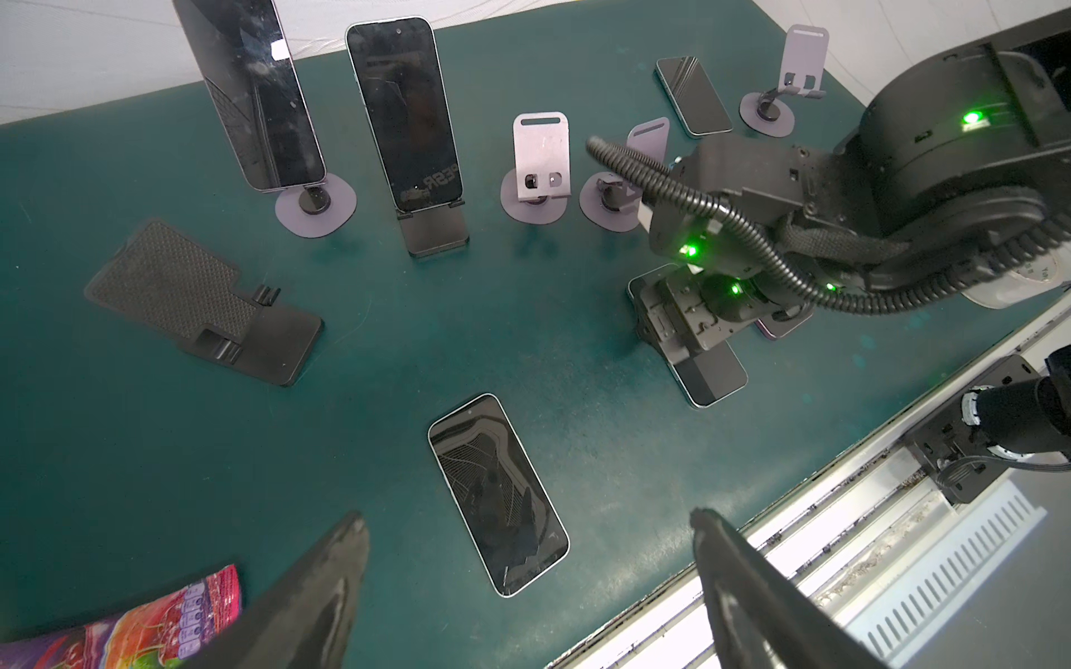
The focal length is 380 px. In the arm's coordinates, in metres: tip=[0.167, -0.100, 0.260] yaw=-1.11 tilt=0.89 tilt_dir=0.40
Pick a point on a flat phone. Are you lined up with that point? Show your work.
Flat phone: at (498, 492)
Where the gripper would land, going straight down: (501, 513)
Error right in the image ≈ -0.003 m
Error up in the image ≈ 0.016 m
Image right, in the arm's axes = (cos(yaw), sin(yaw)) = (cos(-1.11), sin(-1.11)) = (0.445, -0.896)
Image up, in the arm's axes = (-sin(yaw), cos(yaw)) = (0.896, 0.445)
Move = error right × image right + error up × image up = -0.003 × (0.445, -0.896) + 0.016 × (0.896, 0.445) = (0.013, 0.010) m
Goal = tip + move = (0.167, -0.100) + (0.013, 0.010) = (0.180, -0.090) m
Distance to move = √(0.013² + 0.010²) = 0.016 m
Lined up (within 0.02 m)? 0.016 < 0.02, so yes
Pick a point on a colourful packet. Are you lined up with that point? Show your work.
Colourful packet: at (145, 619)
Where the gripper would land, going straight down: (501, 513)
Error right in the image ≈ -0.248 m
Error up in the image ≈ -0.060 m
Image right, in the arm's axes = (cos(yaw), sin(yaw)) = (cos(-1.11), sin(-1.11)) = (0.445, -0.896)
Image up, in the arm's axes = (-sin(yaw), cos(yaw)) = (0.896, 0.445)
Move = error right × image right + error up × image up = -0.248 × (0.445, -0.896) + (-0.060) × (0.896, 0.445) = (-0.164, 0.196) m
Goal = tip + move = (0.167, -0.100) + (-0.164, 0.196) = (0.003, 0.096) m
Distance to move = √((-0.164)² + 0.196²) = 0.256 m
Lined up (within 0.02 m)? 0.256 ≥ 0.02, so no
